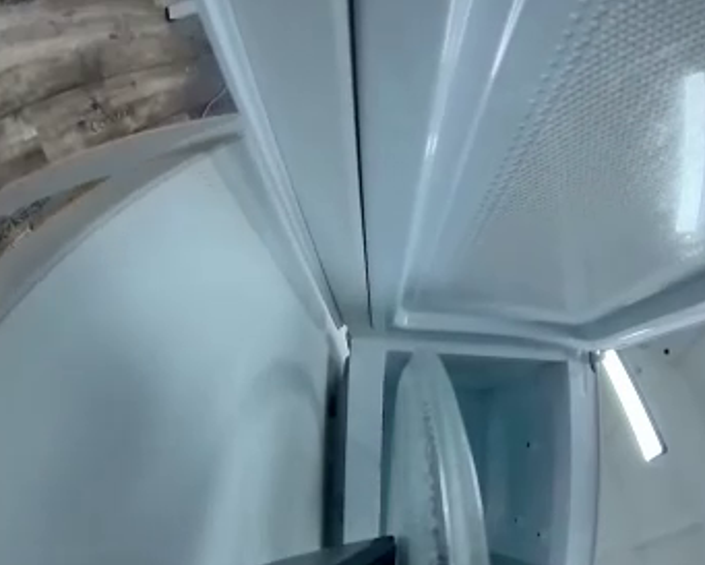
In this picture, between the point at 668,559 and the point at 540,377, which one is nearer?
the point at 540,377

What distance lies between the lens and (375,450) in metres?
0.210

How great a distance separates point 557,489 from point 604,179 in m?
0.269

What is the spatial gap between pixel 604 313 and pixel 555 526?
20.0 cm

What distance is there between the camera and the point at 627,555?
5.317ft

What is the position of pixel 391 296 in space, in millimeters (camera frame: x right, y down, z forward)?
(21, 7, 169)

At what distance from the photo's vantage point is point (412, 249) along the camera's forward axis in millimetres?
132

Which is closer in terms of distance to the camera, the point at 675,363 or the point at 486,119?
the point at 486,119

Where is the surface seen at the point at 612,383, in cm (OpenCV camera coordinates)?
(217.8, 71.5, 196.5)

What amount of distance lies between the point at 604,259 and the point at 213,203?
6.23 inches

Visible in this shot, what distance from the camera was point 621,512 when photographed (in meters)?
1.968

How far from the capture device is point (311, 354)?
0.652 ft

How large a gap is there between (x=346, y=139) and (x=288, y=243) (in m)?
0.055

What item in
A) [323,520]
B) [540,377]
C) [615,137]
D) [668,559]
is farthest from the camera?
[668,559]

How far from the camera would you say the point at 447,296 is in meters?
0.186

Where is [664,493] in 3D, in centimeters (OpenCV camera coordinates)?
(295.5, 177.0, 156.7)

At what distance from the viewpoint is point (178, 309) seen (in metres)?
0.070

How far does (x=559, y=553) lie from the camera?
0.536 ft

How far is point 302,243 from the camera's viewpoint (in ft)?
0.417

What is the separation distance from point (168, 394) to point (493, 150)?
0.338 ft

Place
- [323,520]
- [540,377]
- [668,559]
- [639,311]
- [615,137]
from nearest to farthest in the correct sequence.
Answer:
[615,137] → [639,311] → [323,520] → [540,377] → [668,559]

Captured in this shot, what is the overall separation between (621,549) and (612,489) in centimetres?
71.8

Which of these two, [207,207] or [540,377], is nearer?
[207,207]
